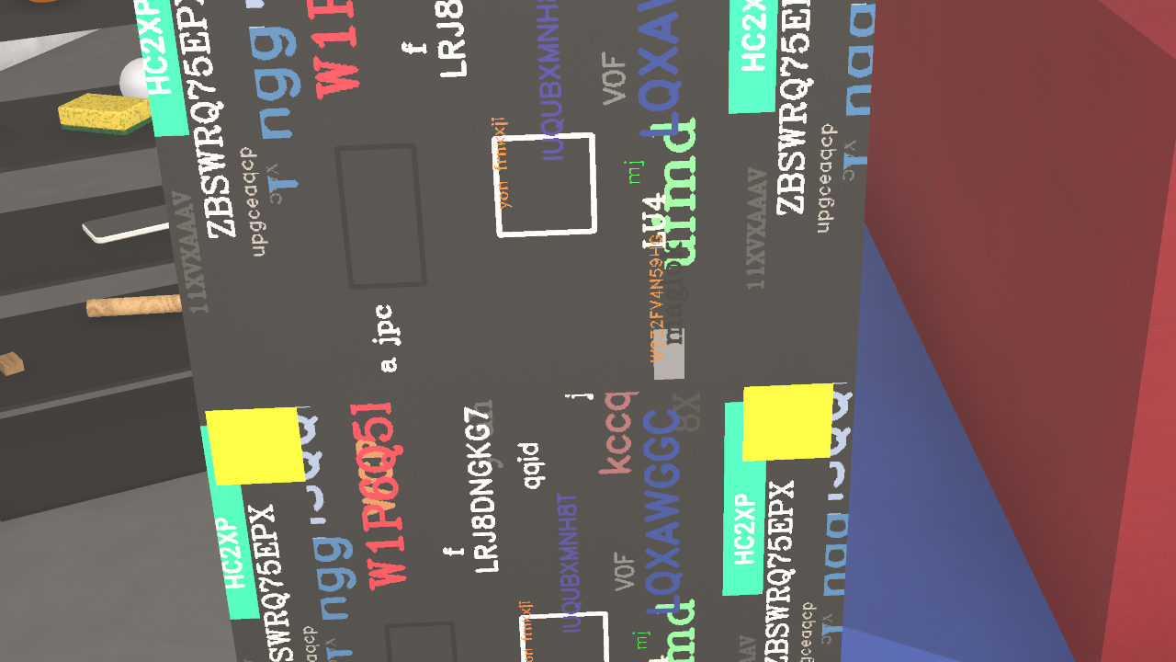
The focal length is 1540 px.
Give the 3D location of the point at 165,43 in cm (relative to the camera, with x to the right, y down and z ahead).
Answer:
(-5.2, -3.5, 18.8)

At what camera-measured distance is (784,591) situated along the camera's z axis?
22.7 cm

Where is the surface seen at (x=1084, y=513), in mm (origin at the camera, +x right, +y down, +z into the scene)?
(92, 34, 287)

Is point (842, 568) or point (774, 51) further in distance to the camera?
point (842, 568)

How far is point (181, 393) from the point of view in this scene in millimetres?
2280

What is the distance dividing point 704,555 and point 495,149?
6.9 cm

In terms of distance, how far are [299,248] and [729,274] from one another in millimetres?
57

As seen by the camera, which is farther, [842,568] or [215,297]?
[842,568]

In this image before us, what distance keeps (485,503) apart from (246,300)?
4.4 cm

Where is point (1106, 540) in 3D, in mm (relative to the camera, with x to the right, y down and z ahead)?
(92, 37, 275)

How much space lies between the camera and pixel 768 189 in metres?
0.200

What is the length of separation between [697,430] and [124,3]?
71.70 inches

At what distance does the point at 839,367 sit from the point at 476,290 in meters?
0.051

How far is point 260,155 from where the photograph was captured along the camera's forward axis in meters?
0.195

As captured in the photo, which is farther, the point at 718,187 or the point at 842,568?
the point at 842,568

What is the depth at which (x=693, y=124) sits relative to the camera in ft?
0.641

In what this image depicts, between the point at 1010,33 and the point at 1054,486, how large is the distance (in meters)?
0.096

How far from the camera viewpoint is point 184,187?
0.196 meters

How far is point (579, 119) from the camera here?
19.5 cm

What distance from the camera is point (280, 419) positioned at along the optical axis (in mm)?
211

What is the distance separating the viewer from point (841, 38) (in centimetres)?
19.1
